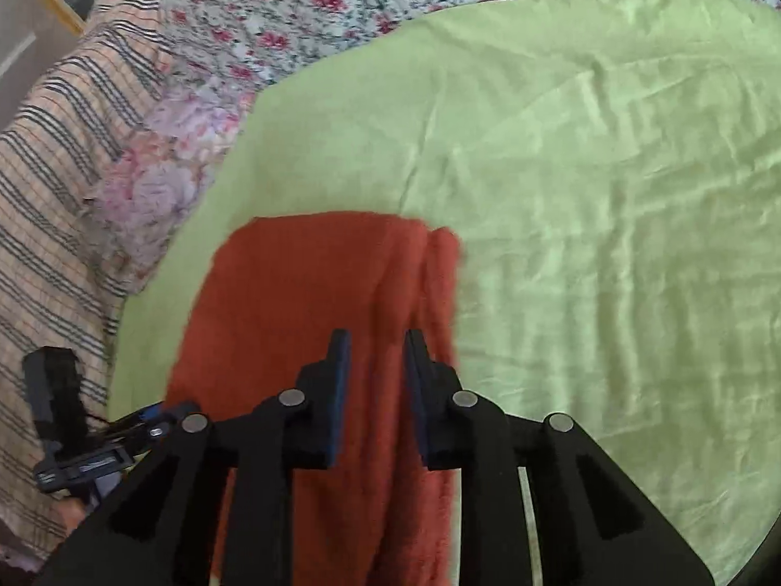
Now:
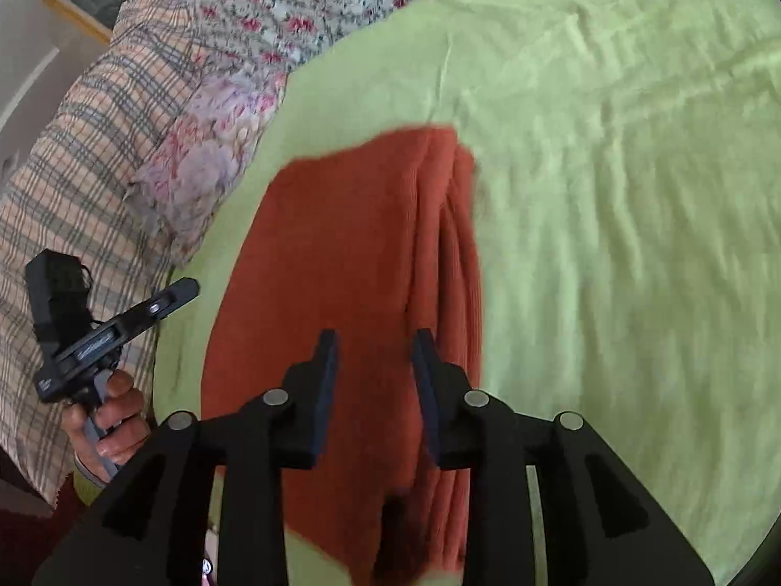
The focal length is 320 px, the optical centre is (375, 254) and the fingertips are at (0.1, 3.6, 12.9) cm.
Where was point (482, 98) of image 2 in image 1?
[476, 159]
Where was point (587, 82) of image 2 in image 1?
[597, 155]
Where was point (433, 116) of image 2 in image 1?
[415, 175]
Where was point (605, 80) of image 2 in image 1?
[617, 156]
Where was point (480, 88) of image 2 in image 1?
[474, 147]
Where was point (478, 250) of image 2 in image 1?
[462, 362]
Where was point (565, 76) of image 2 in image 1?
[573, 145]
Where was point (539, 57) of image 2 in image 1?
[545, 118]
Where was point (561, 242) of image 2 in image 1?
[554, 360]
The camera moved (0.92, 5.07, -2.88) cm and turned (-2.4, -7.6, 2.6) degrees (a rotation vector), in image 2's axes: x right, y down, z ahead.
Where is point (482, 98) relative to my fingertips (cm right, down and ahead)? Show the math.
In image 1: (476, 159)
Lens distortion: too large to triangulate
Depth by eye ≈ 24.1 cm
Right of the camera ≈ 9.2 cm
Down from the camera ≈ -13.5 cm
From the fingertips = (right, down, depth) - fingertips = (9.2, -13.5, 24.1) - (0.1, 3.6, 12.9) = (9.1, -17.1, 11.2) cm
Between the fingers? no
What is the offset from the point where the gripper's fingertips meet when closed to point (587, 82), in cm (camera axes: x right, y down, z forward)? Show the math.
In image 1: (597, 155)
Lens distortion: too large to triangulate
Depth by eye ≈ 18.1 cm
Right of the camera ≈ 16.4 cm
Down from the camera ≈ -13.4 cm
From the fingertips = (right, down, depth) - fingertips = (16.4, -13.4, 18.1) - (0.1, 3.6, 12.9) = (16.3, -17.0, 5.2) cm
Between the fingers? no
